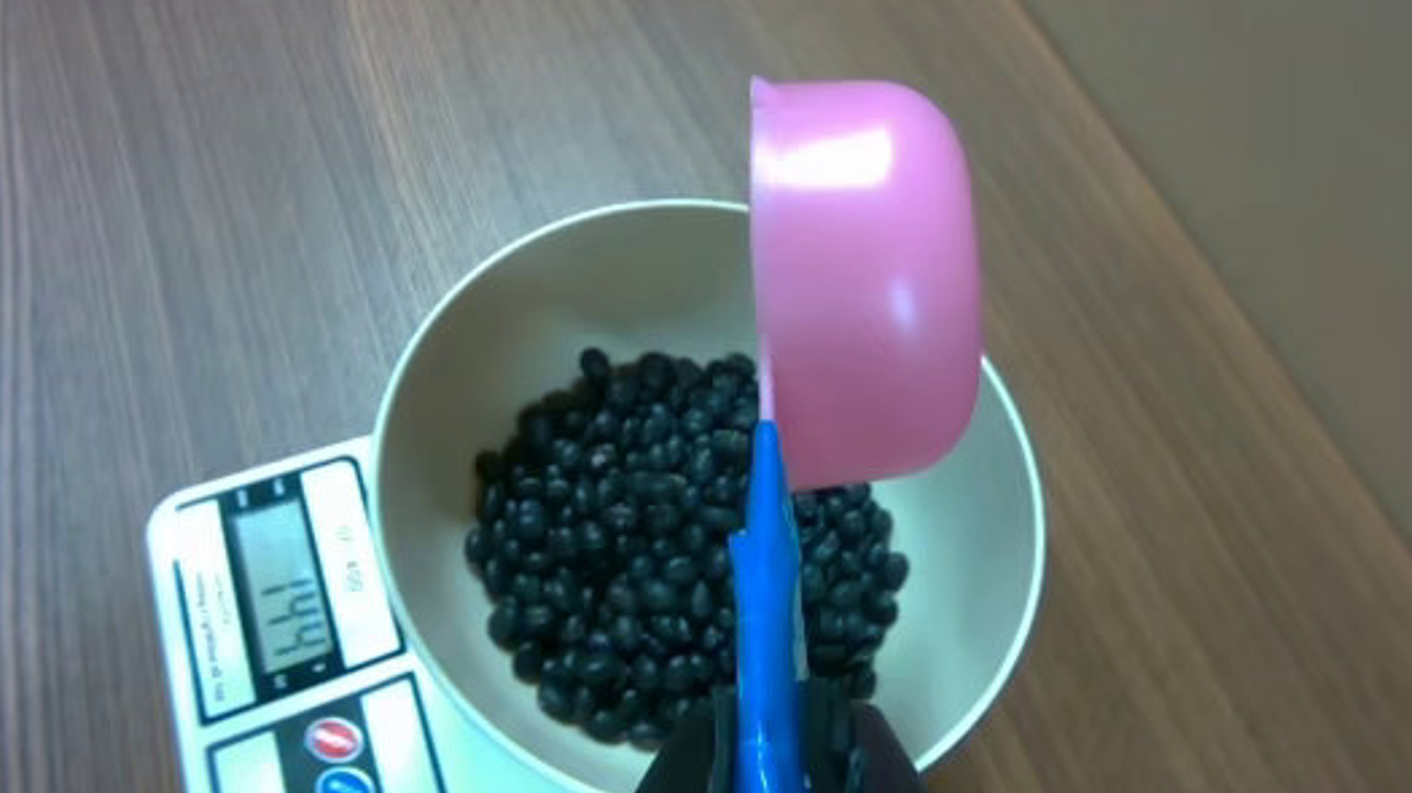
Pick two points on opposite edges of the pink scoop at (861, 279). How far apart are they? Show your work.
True span ≈ 3.3 cm
Edges: (757, 287), (977, 271)
Span in pixels = √((977 − 757)² + (287 − 271)²) = 221 px
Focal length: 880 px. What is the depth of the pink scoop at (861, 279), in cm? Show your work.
Depth = focal length × true span ÷ span in pixels = 880 × 3.3 ÷ 221 = 13.1 cm
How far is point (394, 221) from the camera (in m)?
0.345
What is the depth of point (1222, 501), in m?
0.383
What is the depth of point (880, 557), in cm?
27.3
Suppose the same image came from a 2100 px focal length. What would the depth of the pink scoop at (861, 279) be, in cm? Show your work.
Depth = focal length × true span ÷ span in pixels = 2100 × 3.3 ÷ 221 = 31.4 cm
